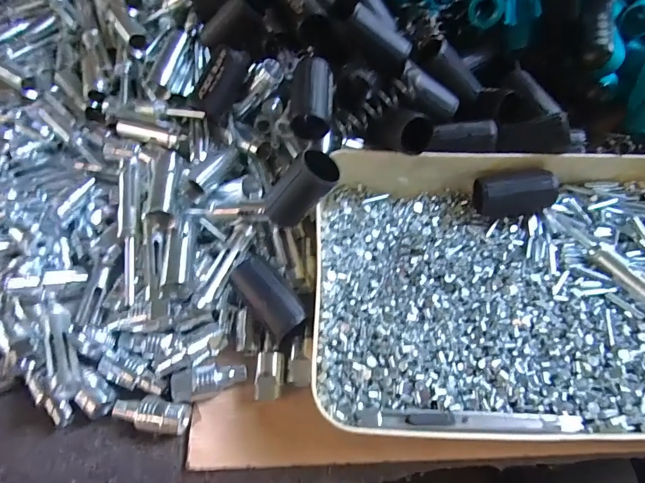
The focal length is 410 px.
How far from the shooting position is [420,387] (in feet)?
0.877

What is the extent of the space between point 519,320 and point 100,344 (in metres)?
0.306

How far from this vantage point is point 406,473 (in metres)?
0.292

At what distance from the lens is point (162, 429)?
27.6cm

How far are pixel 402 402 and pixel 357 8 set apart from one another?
0.317 m

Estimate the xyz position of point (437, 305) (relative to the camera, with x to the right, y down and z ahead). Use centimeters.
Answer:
(8.6, 4.7, 30.7)

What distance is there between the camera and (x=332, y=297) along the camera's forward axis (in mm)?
305

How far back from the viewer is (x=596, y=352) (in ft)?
0.943

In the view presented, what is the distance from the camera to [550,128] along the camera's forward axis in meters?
0.336

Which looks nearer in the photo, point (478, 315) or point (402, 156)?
point (478, 315)

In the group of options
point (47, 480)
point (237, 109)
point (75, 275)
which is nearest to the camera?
point (47, 480)

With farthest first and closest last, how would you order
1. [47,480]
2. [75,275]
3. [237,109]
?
[237,109] > [75,275] > [47,480]

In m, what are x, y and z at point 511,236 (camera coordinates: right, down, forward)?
(0.163, -0.004, 0.356)

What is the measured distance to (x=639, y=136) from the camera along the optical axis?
0.417m

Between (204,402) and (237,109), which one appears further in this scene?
(237,109)

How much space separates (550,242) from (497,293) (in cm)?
7.5

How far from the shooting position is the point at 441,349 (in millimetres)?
283

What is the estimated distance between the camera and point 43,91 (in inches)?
18.07

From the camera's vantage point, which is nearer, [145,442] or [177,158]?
[145,442]

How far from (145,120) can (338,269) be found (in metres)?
0.242

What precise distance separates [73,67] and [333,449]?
1.559 feet

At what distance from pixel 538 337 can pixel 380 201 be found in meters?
0.168

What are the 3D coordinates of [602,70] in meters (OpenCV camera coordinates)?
(0.266, -0.163, 0.393)
